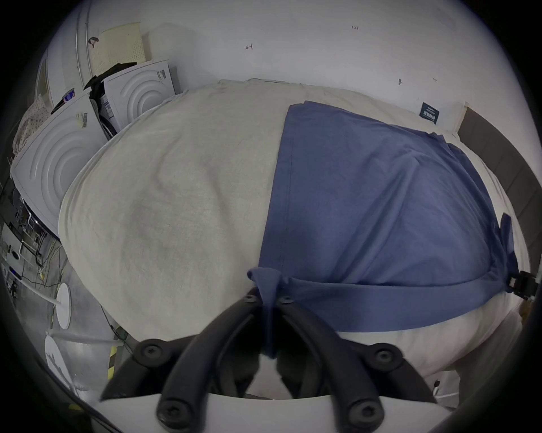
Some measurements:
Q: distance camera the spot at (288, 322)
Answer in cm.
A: I'd say 6.6 centimeters.
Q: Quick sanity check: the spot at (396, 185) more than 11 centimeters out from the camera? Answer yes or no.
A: yes
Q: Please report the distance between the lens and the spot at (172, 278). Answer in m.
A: That's 0.125 meters.
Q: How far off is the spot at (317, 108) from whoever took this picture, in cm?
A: 32.8 centimeters or so.
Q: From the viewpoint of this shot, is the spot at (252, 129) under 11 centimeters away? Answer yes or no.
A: no
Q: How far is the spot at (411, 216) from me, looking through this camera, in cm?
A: Looks like 15.2 centimeters.
